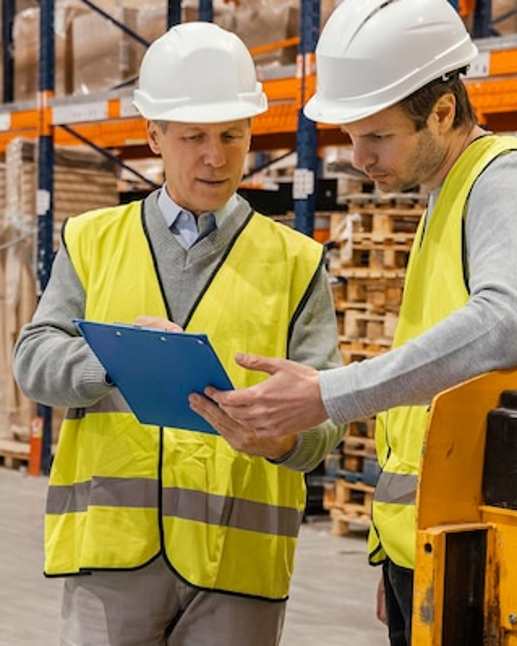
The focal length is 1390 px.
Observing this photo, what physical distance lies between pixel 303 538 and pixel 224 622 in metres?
5.15

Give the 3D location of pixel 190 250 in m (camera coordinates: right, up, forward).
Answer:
(-0.13, 0.14, 2.72)

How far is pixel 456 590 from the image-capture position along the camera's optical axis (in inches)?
76.3

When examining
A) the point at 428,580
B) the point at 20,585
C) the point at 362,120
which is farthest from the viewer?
the point at 20,585

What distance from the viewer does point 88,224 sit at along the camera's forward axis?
9.00ft

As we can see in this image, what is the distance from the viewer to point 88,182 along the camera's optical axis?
10.0 metres

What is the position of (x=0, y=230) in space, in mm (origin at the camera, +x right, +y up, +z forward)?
(-1905, 683, 10224)

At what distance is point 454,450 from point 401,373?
0.19 meters

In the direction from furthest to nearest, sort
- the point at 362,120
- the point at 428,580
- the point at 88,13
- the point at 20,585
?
the point at 88,13 > the point at 20,585 > the point at 362,120 > the point at 428,580

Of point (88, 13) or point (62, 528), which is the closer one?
point (62, 528)

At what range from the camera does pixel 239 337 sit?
2670 mm

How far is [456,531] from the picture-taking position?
6.30ft

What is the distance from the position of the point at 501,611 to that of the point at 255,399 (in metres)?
0.54

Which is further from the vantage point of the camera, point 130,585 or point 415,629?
point 130,585

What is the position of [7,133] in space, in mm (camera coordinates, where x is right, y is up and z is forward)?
(-2081, 1571, 11462)

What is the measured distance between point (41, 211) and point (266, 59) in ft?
6.08

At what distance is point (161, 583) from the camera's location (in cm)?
264

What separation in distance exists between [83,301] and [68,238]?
13 cm

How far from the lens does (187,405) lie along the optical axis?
243cm

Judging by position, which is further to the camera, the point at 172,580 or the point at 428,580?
the point at 172,580

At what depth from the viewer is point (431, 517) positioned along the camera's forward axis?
1.93 m

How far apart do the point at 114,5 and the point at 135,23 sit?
64 centimetres

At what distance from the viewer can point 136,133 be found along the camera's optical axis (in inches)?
383
